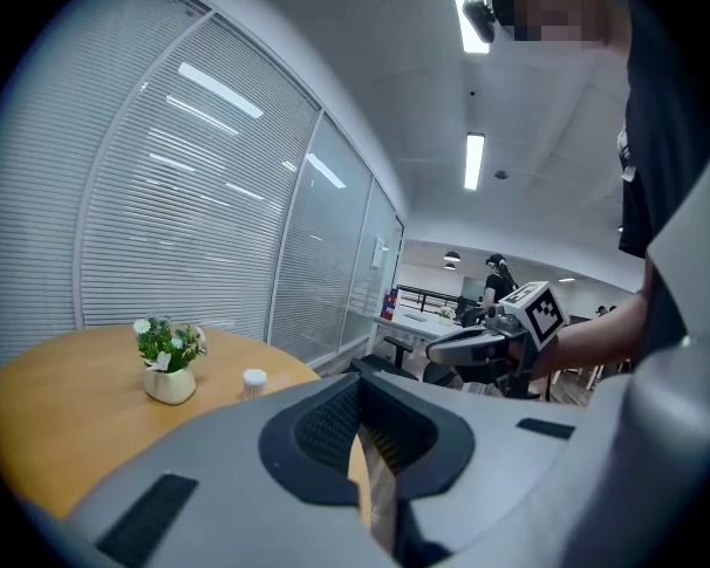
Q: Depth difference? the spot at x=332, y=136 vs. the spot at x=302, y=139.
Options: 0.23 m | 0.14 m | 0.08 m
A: 0.23 m
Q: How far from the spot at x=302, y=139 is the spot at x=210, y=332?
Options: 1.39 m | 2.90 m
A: 1.39 m
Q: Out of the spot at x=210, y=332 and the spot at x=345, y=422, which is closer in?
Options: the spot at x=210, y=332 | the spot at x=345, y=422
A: the spot at x=345, y=422
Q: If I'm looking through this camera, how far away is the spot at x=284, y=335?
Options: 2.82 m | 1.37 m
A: 1.37 m
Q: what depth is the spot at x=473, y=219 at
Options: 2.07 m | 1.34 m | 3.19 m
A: 3.19 m
